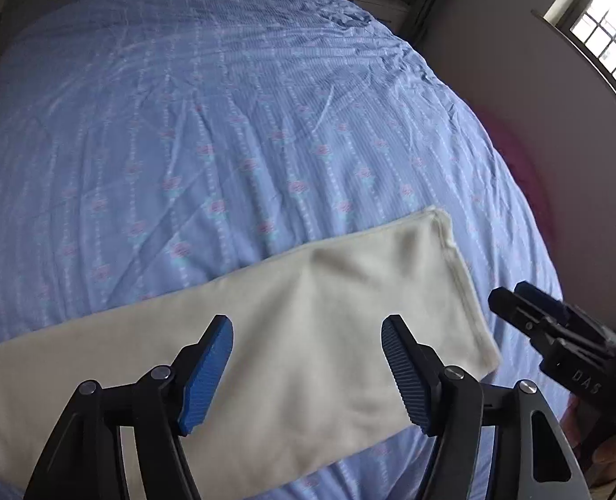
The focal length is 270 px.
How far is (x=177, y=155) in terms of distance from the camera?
30.5 centimetres

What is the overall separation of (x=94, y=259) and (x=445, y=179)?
19.58 inches

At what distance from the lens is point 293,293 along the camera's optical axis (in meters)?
0.273

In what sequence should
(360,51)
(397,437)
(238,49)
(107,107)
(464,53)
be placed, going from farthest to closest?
1. (464,53)
2. (360,51)
3. (238,49)
4. (107,107)
5. (397,437)

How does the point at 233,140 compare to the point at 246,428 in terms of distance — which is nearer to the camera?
the point at 246,428

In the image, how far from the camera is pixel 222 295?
0.851 feet

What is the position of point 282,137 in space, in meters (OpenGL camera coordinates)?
(-0.034, 0.152, -0.348)

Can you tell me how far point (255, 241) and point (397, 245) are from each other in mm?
166

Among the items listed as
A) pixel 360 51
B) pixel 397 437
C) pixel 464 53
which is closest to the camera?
pixel 397 437

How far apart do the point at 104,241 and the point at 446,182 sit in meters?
0.479

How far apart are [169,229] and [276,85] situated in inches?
11.64

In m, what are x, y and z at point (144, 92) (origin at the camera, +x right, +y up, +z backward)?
(-0.269, 0.259, -0.335)

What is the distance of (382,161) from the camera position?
0.370 metres

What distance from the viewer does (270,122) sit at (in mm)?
354

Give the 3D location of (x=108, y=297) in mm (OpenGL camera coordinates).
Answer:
(-210, -51, -230)

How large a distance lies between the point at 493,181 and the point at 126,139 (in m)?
0.619

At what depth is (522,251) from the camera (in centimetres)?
37.7

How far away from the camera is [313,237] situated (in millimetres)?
301

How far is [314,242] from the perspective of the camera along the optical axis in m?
0.299

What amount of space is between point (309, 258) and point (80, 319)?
0.874 ft

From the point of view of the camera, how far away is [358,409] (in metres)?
0.243

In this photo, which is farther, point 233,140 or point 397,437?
point 233,140

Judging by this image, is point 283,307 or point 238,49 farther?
point 238,49
